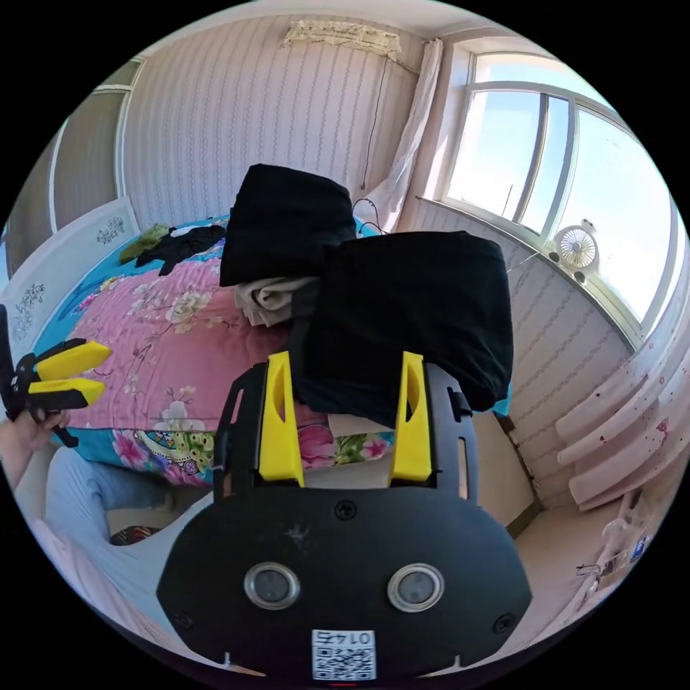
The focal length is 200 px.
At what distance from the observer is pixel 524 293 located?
37.53 inches

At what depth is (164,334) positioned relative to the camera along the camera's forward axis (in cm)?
52.5

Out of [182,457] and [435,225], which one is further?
[435,225]

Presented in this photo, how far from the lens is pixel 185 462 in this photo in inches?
14.32

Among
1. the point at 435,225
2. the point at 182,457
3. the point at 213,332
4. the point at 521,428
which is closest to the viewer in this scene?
the point at 182,457

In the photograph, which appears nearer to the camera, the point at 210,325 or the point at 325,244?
the point at 325,244

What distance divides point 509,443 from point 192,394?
5.542 ft

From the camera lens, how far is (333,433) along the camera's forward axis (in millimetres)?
433

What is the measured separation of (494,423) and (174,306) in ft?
6.265

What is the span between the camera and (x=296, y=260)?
1.306 ft

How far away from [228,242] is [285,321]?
28.0 centimetres

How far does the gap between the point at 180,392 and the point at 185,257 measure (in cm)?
97.9

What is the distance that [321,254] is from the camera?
16.10 inches

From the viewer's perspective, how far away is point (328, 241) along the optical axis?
0.422 metres

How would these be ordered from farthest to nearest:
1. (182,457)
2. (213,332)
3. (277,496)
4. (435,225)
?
1. (435,225)
2. (213,332)
3. (182,457)
4. (277,496)

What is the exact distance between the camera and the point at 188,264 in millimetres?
838

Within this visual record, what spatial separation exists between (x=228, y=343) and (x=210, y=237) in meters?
1.077

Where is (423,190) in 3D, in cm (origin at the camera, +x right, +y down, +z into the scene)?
(78.0, -165.8, 157.0)

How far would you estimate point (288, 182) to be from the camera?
1.219ft

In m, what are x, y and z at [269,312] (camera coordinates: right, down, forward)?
(-0.193, -0.105, 0.482)

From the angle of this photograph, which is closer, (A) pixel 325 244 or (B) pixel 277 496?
(B) pixel 277 496

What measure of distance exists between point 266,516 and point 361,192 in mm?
2481

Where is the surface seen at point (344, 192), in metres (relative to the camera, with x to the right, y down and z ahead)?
(-0.005, -0.425, 0.438)
